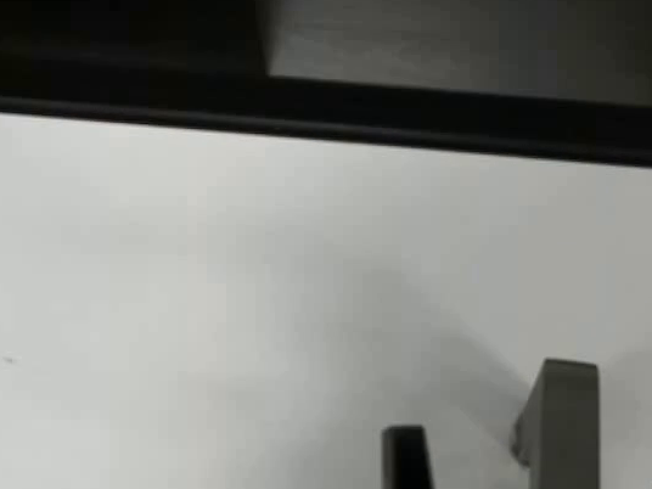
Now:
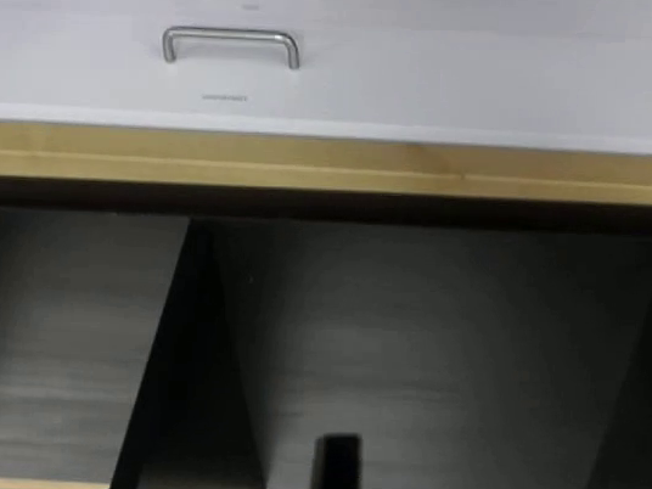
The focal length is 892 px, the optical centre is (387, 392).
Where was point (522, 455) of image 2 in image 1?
[618, 20]
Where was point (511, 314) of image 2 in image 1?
out of view
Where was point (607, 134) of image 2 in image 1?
out of view
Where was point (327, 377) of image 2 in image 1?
out of view
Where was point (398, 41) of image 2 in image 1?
out of view
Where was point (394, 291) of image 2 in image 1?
out of view
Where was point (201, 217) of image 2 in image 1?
out of view
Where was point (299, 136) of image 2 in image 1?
out of view
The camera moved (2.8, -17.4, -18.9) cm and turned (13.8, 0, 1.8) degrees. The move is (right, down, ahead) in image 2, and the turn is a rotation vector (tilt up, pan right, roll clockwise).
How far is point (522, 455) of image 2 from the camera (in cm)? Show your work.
In image 1: (618, 20)
Lens distortion: small
Without the rotation = (618, 20) rotated by (-13.8, 0, -1.8) degrees = (595, 247)
Disparity in y = 247 − 455 = -208 px
Pixels from centre = 247 − 392 = -145 px
Depth = (focal length × move down − pixels from centre × move ahead) / disparity = (892 × (-17.4) − (-145) × (-18.9)) / (-208) = (-15520.8 − 2740.5) / (-208) = -18261.3 / (-208) = 87.8 cm
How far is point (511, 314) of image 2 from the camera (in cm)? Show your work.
In image 1: out of view, so can't triangulate
Depth ≈ 71.7 cm
